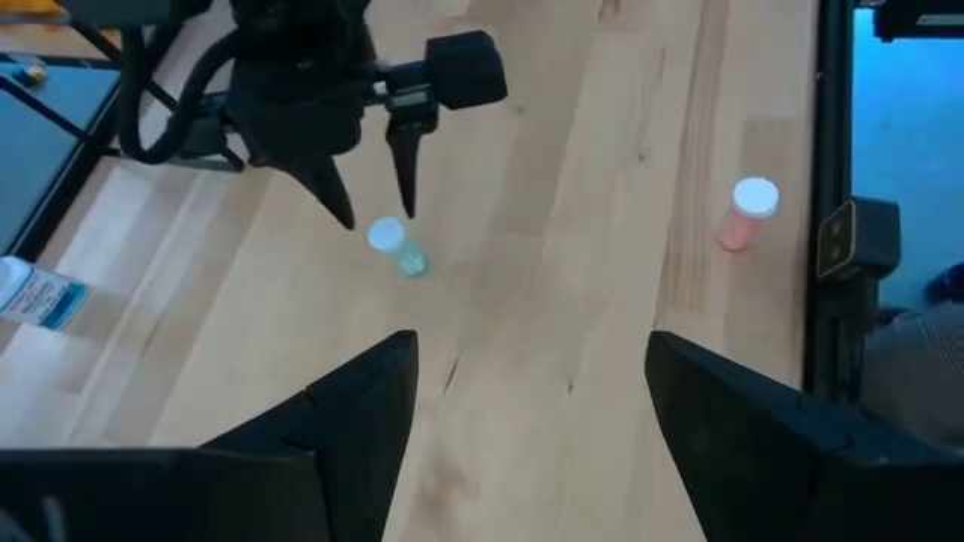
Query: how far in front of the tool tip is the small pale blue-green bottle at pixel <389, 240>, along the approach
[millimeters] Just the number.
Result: 247
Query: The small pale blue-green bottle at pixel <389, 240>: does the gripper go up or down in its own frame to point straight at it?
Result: down
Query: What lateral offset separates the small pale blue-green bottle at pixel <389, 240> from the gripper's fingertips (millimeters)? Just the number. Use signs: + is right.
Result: -82
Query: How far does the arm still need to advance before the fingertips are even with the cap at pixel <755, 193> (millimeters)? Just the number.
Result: 215
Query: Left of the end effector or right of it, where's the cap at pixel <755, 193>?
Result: right
